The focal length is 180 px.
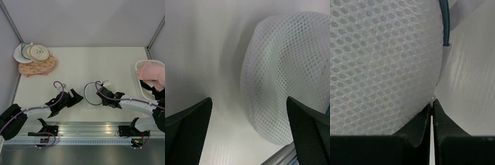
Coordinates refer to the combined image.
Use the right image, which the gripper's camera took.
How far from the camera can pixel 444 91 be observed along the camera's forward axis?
0.172 metres

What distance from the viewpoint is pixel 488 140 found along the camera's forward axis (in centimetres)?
3.3

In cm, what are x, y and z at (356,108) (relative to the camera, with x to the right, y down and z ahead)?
(-3.3, 1.5, 11.5)

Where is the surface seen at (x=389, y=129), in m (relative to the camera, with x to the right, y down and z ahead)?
(-0.015, 0.031, 0.124)

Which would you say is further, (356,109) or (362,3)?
(356,109)

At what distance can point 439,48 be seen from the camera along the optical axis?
4.46 inches

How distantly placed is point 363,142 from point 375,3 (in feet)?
0.260

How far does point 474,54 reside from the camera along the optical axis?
0.527 feet

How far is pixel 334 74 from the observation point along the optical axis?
0.350 ft

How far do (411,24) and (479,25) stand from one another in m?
0.080

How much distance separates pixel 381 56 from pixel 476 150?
8.4cm

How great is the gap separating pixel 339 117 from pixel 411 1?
0.080m

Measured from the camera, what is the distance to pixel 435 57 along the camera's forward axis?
11.4cm

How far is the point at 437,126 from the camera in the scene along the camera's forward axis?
0.090 metres

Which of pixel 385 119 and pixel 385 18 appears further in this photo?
pixel 385 119

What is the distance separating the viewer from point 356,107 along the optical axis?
0.378ft
